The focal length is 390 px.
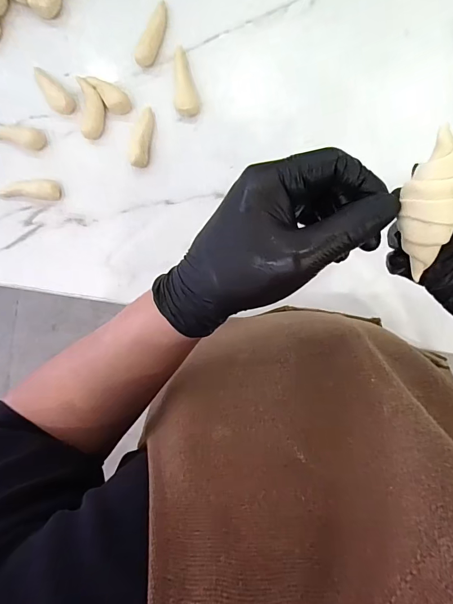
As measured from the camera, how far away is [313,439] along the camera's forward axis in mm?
213

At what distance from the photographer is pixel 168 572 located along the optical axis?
0.147m

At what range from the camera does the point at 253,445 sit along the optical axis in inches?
8.19

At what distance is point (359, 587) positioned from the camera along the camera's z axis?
0.477ft

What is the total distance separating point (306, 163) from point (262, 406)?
5.72 inches

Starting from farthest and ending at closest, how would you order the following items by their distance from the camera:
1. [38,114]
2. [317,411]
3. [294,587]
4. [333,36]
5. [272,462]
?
[38,114], [333,36], [317,411], [272,462], [294,587]

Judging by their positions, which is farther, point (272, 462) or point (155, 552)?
point (272, 462)

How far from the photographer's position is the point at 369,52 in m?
0.509

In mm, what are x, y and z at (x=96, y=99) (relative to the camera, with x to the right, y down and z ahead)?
(-180, -279, 534)

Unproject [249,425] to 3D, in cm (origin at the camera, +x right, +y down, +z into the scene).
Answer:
(1.4, 7.1, 22.4)

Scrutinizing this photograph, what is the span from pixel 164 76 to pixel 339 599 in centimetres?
59.1

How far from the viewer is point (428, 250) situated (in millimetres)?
215

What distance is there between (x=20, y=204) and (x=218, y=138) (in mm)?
306

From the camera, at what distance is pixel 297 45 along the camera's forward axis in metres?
0.514

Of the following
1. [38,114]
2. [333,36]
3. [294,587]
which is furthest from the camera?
[38,114]

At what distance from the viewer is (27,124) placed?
55.5cm

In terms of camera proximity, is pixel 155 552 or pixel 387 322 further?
pixel 387 322

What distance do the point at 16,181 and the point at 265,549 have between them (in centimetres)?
56.7

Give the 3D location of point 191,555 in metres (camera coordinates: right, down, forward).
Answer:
(-0.014, 0.100, 0.153)

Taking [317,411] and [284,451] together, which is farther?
[317,411]

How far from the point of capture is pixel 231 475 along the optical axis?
0.187 meters

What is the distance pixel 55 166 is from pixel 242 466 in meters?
0.521

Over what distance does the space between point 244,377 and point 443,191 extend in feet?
0.557
